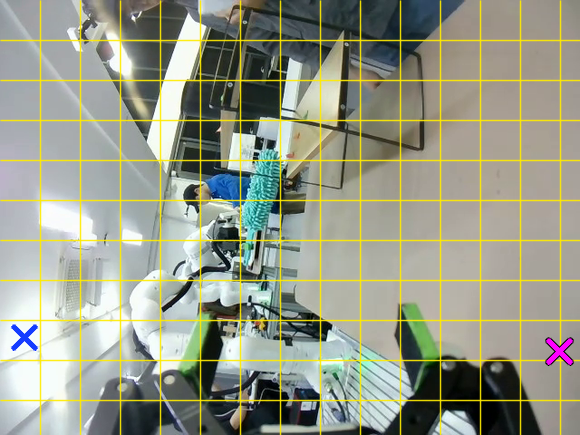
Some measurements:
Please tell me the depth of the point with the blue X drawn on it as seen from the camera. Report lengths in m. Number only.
1.74
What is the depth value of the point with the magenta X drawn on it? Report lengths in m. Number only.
0.22
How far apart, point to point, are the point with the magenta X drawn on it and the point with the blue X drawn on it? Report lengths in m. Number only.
2.80
